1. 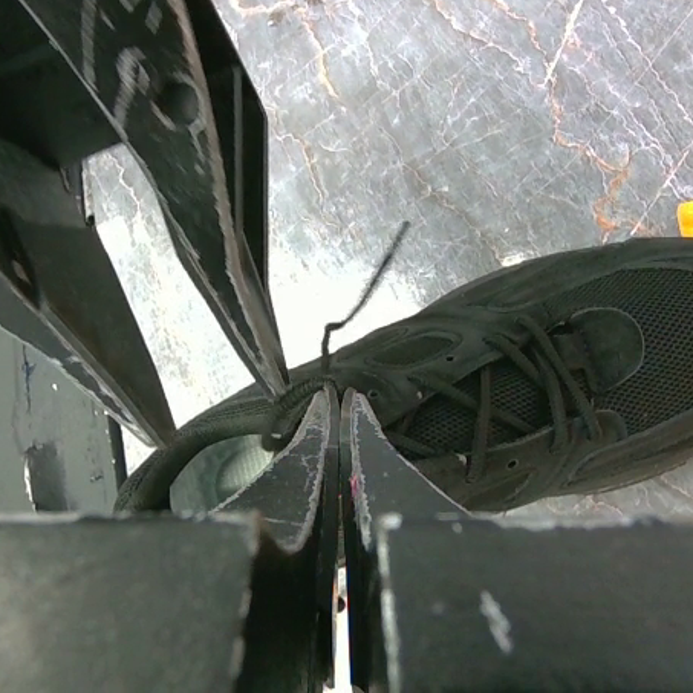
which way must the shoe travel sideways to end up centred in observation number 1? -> left
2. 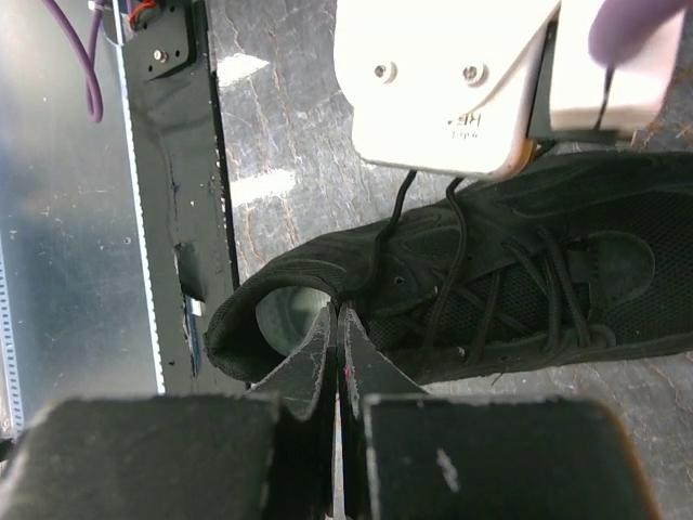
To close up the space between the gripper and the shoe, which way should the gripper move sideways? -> right
